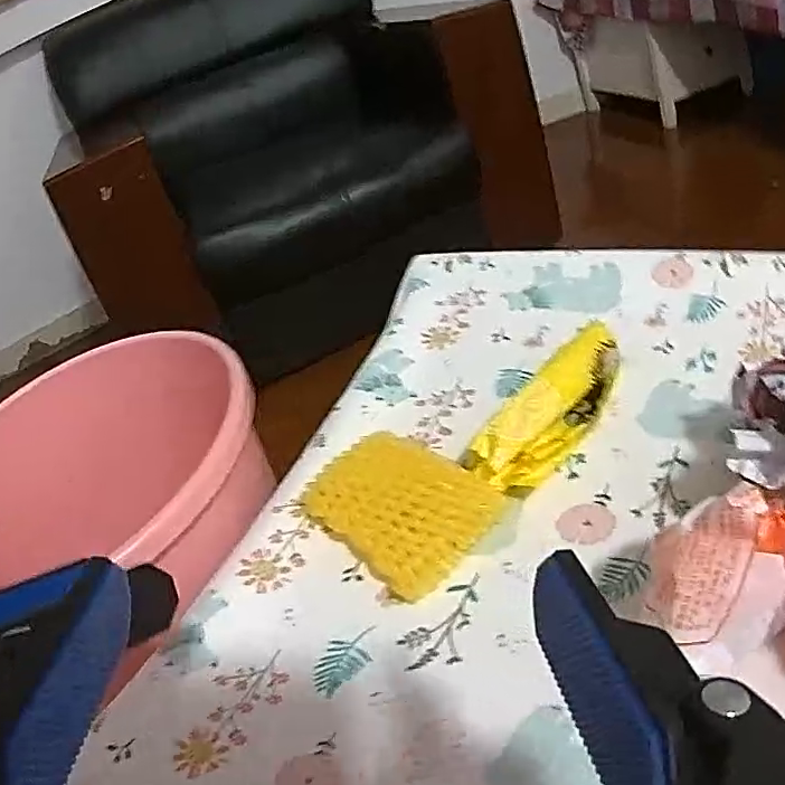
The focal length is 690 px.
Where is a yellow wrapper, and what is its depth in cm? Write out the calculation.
Pixel: (548, 410)
Edge pixels: (522, 385), (583, 439)
Apparent size = √((583 − 522)² + (439 − 385)²) = 81 px
True size ≈ 3.5 cm
Depth = focal length × true size / apparent size = 690 × 3.5 / 81 = 29.8 cm
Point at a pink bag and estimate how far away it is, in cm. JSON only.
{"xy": [721, 567], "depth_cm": 16.8}
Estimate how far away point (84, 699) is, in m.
0.090
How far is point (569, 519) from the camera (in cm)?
25.9
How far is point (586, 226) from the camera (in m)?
1.445
